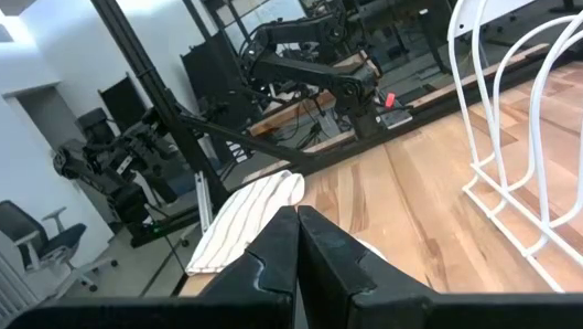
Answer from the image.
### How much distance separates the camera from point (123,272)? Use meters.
Close to 2.98 m.

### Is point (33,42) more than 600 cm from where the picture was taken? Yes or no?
no

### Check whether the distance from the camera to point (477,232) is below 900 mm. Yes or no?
yes

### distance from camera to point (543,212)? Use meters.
Point (543,212) sits about 0.34 m away.

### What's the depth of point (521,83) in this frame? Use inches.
Maybe 26 in.

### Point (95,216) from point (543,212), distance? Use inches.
Best guess: 171 in.

